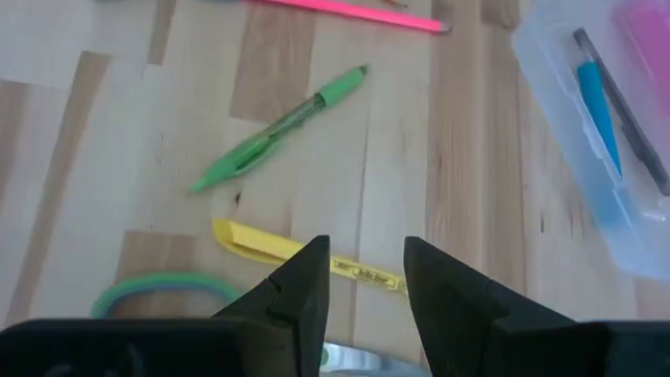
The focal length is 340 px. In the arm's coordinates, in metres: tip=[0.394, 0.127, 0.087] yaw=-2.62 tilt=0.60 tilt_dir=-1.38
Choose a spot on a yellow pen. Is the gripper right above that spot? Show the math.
Yellow pen: pixel (262, 242)
Going straight down, the gripper lands at: (317, 254)
Offset right in the picture ≈ -0.032 m
Offset up in the picture ≈ 0.006 m
Picture right, in the arm's axes = (cos(yaw), sin(yaw)) = (cos(-2.62), sin(-2.62)) = (-0.867, -0.498)
Picture up, in the arm's axes = (-sin(yaw), cos(yaw)) = (0.498, -0.867)
Move = offset right × picture right + offset up × picture up = -0.032 × (-0.867, -0.498) + 0.006 × (0.498, -0.867) = (0.031, 0.011) m
New position = tip + move = (0.394, 0.127) + (0.031, 0.011) = (0.425, 0.138) m
Distance to move = √(0.031² + 0.011²) = 0.033 m
Lined up (within 0.02 m)? 0.033 ≥ 0.02, so no
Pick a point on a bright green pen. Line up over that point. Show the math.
Bright green pen: pixel (274, 132)
Going straight down, the gripper lands at: (317, 254)
Offset right in the picture ≈ -0.028 m
Offset up in the picture ≈ 0.073 m
Picture right, in the arm's axes = (cos(yaw), sin(yaw)) = (cos(-2.62), sin(-2.62)) = (-0.867, -0.498)
Picture up, in the arm's axes = (-sin(yaw), cos(yaw)) = (0.498, -0.867)
Move = offset right × picture right + offset up × picture up = -0.028 × (-0.867, -0.498) + 0.073 × (0.498, -0.867) = (0.061, -0.049) m
New position = tip + move = (0.394, 0.127) + (0.061, -0.049) = (0.455, 0.078) m
Distance to move = √(0.061² + (-0.049)²) = 0.078 m
Lined up already (within 0.02 m)? 0.078 ≥ 0.02, so no
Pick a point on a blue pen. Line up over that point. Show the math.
Blue pen: pixel (598, 93)
Going straight down, the gripper lands at: (317, 254)
Offset right in the picture ≈ 0.217 m
Offset up in the picture ≈ 0.123 m
Picture right, in the arm's axes = (cos(yaw), sin(yaw)) = (cos(-2.62), sin(-2.62)) = (-0.867, -0.498)
Picture up, in the arm's axes = (-sin(yaw), cos(yaw)) = (0.498, -0.867)
Move = offset right × picture right + offset up × picture up = 0.217 × (-0.867, -0.498) + 0.123 × (0.498, -0.867) = (-0.127, -0.215) m
New position = tip + move = (0.394, 0.127) + (-0.127, -0.215) = (0.267, -0.088) m
Distance to move = √((-0.127)² + (-0.215)²) = 0.250 m
Lined up already (within 0.02 m)? 0.250 ≥ 0.02, so no
